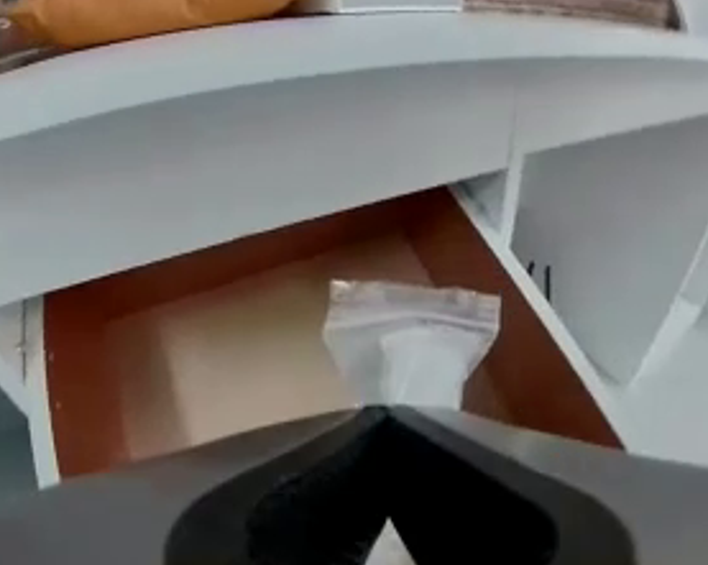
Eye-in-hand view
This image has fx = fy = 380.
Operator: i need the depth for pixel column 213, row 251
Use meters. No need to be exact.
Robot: Approx. 0.30 meters.
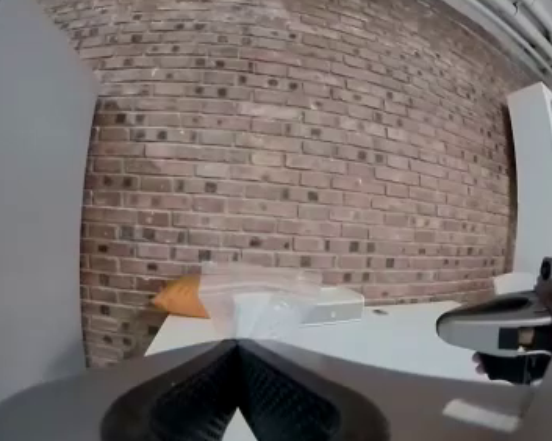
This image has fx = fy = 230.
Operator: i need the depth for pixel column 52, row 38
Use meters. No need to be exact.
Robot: Approx. 0.33 meters.
